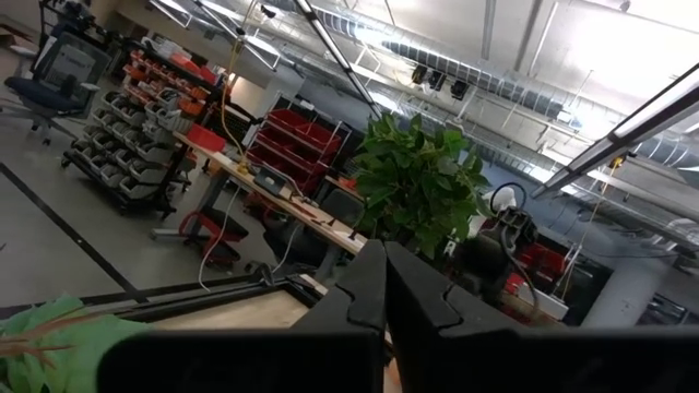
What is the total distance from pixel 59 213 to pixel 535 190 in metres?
4.99

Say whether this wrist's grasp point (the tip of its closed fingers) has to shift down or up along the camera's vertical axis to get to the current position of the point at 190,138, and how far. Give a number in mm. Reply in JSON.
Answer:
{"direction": "up", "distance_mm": 541}

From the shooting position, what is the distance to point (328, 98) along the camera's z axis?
557.7cm

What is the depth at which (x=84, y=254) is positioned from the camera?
7.118ft

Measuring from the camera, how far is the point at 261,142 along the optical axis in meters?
5.65

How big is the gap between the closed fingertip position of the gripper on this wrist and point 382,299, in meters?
0.04

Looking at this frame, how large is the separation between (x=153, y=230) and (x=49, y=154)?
55.25 inches

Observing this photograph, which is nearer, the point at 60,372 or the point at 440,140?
the point at 60,372

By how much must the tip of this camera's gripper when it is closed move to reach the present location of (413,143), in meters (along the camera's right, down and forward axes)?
(0.073, -0.095, 0.368)

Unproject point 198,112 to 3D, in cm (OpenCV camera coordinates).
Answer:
(-136.5, -77.2, 313.2)

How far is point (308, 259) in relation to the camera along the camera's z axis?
2.95 m

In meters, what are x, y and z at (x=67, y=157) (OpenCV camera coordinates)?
(-2.621, -0.387, 3.223)

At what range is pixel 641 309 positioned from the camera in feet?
13.36

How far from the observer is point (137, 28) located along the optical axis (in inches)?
187.21

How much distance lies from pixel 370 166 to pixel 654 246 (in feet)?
17.09

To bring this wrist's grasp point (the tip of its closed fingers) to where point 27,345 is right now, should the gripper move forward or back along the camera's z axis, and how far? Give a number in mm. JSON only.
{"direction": "forward", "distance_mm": 37}

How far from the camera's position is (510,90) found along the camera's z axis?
12.273 feet

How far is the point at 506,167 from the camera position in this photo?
15.605 feet

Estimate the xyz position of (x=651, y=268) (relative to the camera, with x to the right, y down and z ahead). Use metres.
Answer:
(3.545, 0.808, 4.139)

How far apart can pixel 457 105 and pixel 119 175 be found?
397.0cm

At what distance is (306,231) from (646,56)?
299.2cm

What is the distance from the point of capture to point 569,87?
3.50 meters

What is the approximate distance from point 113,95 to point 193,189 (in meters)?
1.15

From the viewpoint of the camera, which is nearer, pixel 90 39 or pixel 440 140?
pixel 440 140

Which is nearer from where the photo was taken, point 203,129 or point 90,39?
point 203,129

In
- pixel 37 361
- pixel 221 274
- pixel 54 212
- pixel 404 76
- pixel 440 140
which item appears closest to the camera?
pixel 37 361

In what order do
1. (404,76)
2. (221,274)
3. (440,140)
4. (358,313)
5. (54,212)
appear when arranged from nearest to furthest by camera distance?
(358,313) → (440,140) → (54,212) → (221,274) → (404,76)
